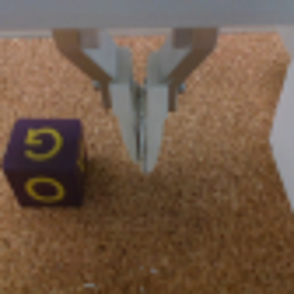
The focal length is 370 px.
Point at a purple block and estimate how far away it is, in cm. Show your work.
Pixel: (43, 159)
Edge pixels: (45, 120), (45, 204)
Size in the image = 204 - 120 = 84 px
Physical size ~ 4.4 cm
Distance = focal length * physical size / size in the image = 370 * 4.4 / 84 = 19.4 cm
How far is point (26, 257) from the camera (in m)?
0.184
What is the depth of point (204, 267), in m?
0.182
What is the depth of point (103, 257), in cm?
18.5
